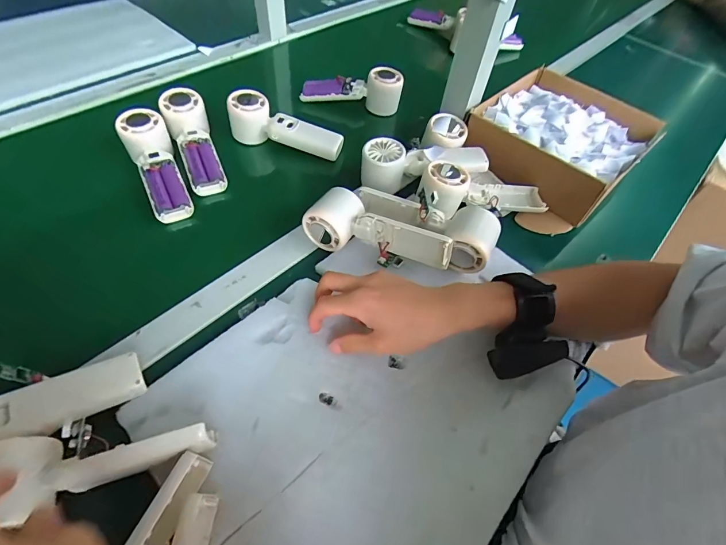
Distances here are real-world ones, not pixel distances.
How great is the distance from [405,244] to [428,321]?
12.1 centimetres

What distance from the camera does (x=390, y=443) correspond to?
0.32 meters

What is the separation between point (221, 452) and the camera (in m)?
0.30

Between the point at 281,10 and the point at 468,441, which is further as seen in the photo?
the point at 281,10

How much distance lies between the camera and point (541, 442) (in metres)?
0.33

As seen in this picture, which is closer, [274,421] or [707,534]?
[707,534]

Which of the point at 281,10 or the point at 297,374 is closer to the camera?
the point at 297,374

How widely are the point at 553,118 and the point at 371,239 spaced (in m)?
0.32

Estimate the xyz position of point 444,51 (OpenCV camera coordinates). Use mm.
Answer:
(177, -478, 805)

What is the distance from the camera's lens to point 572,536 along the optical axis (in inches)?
9.24

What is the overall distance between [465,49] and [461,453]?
1.815 feet

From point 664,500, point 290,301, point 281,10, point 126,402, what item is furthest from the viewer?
point 281,10

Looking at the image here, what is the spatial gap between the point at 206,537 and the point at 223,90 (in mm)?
815

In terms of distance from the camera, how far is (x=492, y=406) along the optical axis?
0.34 m

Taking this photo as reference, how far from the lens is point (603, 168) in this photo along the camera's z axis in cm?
46.7

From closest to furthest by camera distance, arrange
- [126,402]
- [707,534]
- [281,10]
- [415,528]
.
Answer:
1. [707,534]
2. [415,528]
3. [126,402]
4. [281,10]

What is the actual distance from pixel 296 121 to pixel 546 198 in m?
0.36

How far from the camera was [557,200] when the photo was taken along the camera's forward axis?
0.49 m

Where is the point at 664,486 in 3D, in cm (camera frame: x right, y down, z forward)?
(16.4, 11.6, 20.2)

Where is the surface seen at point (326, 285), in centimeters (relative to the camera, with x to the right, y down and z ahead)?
(-3.5, 1.3, 36.2)

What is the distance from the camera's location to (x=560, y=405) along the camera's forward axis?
349mm

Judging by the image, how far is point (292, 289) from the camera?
1.290ft

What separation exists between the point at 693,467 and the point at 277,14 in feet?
2.75
